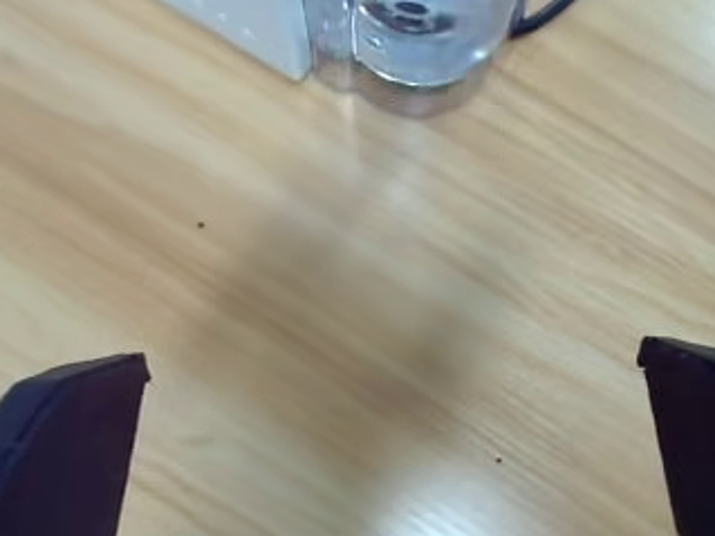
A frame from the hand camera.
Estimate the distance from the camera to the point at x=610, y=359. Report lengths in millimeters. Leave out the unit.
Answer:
275
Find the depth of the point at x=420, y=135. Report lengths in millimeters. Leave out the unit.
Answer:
302
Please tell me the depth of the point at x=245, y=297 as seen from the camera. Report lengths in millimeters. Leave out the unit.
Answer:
284
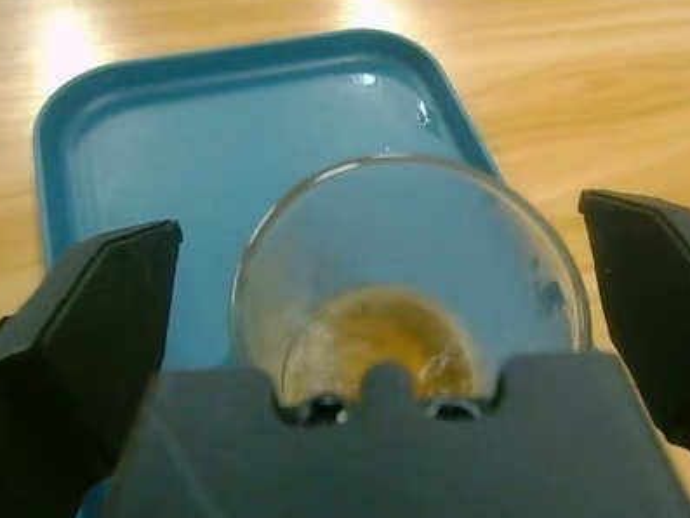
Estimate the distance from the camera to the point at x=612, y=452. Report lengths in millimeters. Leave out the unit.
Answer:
47
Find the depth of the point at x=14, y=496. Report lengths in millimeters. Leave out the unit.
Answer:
71
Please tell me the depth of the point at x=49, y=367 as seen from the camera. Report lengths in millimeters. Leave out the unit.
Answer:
74
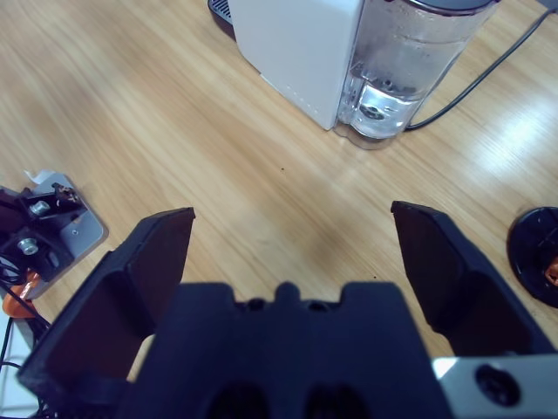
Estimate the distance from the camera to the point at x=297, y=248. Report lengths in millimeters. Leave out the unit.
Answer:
283
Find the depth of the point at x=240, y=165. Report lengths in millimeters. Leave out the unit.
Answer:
313
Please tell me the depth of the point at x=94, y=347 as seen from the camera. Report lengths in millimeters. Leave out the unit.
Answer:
64
